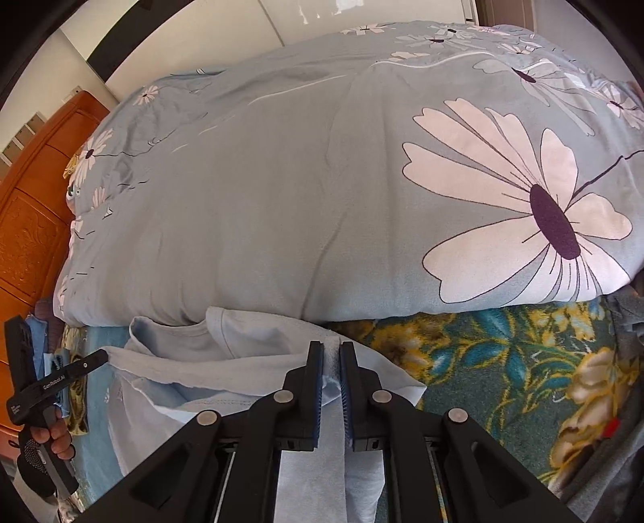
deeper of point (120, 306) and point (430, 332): point (120, 306)
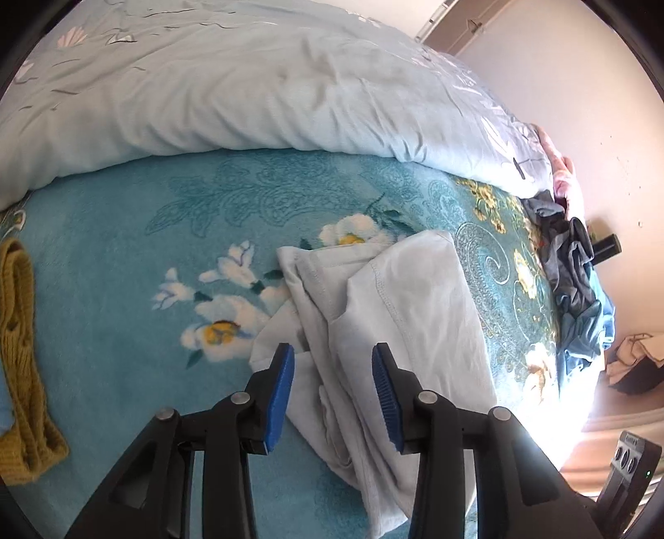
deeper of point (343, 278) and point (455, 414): point (343, 278)
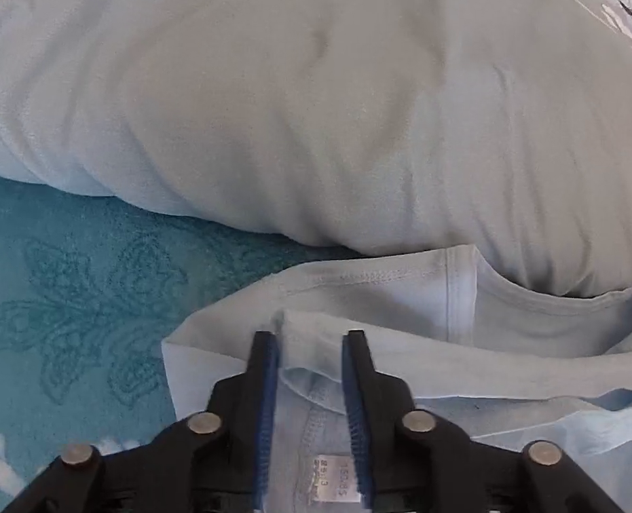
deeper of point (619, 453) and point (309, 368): point (619, 453)
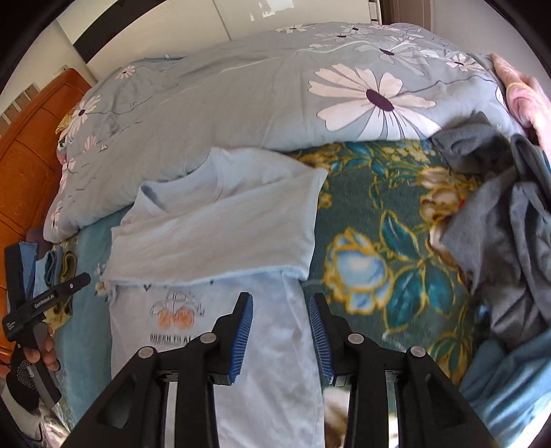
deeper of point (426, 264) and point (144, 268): point (144, 268)
